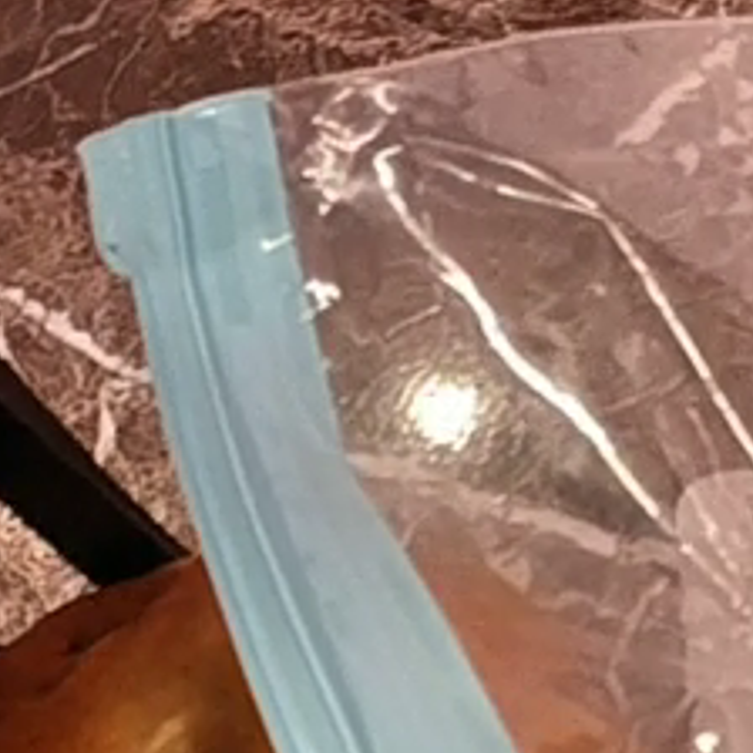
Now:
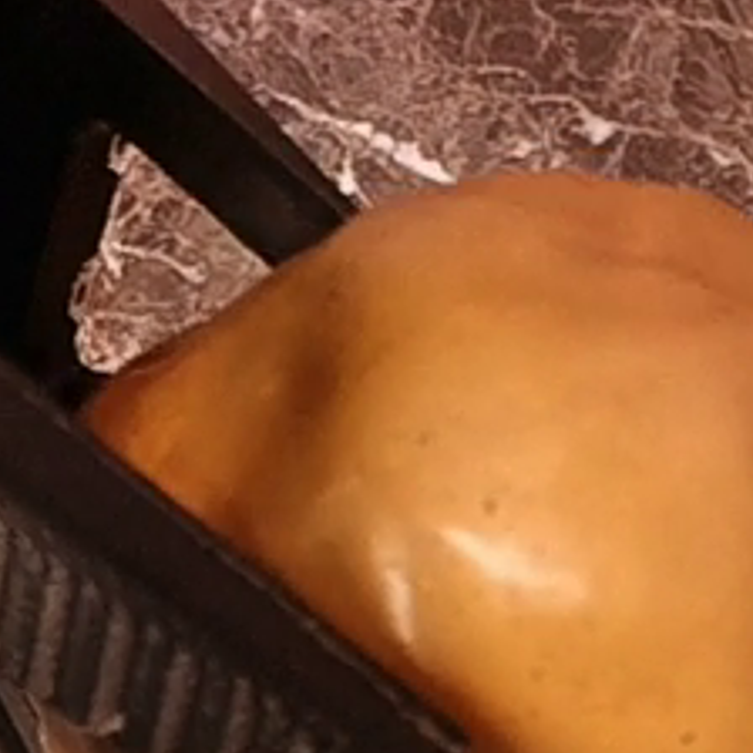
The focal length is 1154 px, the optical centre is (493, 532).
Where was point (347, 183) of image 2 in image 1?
[1, 349]
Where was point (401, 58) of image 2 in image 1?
[52, 223]
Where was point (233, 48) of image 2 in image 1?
out of view
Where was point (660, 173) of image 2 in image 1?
hidden
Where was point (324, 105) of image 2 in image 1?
out of view
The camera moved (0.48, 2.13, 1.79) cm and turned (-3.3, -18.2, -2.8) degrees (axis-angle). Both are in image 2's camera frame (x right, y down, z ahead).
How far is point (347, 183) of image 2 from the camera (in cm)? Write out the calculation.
In image 1: (1, 349)
Lens distortion: too large to triangulate
Depth ≈ 28.6 cm
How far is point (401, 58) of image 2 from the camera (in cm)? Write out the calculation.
In image 1: (52, 223)
Lens distortion: too large to triangulate
Depth ≈ 28.5 cm
